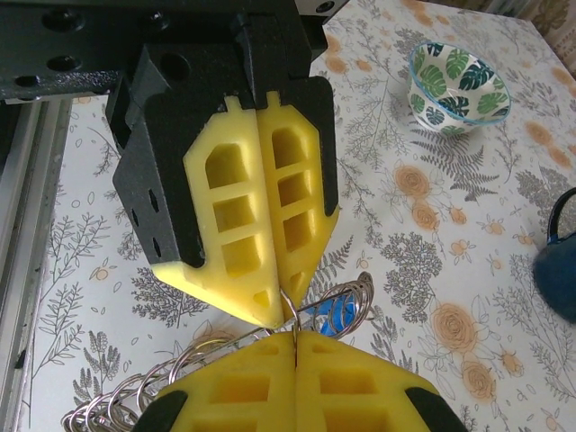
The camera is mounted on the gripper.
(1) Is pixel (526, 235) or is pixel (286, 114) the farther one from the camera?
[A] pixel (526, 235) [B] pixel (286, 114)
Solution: A
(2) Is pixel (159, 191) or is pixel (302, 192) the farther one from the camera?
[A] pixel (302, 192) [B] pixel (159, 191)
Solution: A
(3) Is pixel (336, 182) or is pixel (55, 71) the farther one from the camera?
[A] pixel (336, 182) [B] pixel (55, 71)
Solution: A
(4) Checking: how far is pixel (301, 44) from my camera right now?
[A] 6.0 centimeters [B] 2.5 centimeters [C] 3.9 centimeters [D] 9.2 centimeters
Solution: D
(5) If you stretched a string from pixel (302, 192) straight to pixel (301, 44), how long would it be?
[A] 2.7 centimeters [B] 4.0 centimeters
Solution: B
